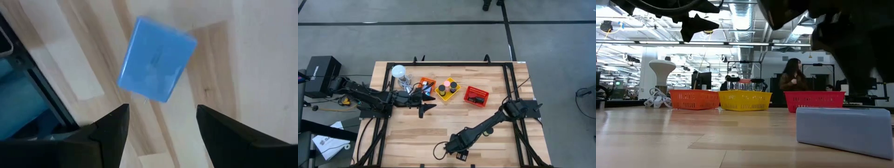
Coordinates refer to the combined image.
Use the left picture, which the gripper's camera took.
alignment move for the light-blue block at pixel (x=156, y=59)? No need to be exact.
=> left 6 mm; up 36 mm
